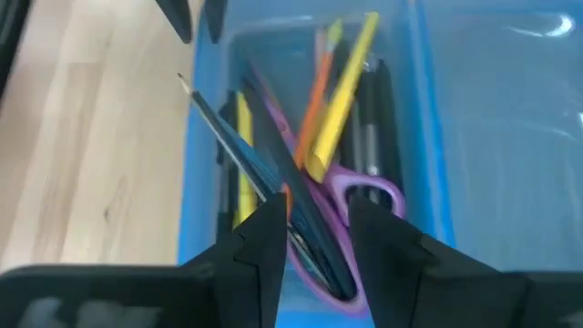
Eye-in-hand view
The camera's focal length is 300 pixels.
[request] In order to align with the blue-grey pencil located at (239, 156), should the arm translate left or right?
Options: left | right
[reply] left
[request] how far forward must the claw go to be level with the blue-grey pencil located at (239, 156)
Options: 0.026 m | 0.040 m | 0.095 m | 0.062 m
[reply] 0.062 m
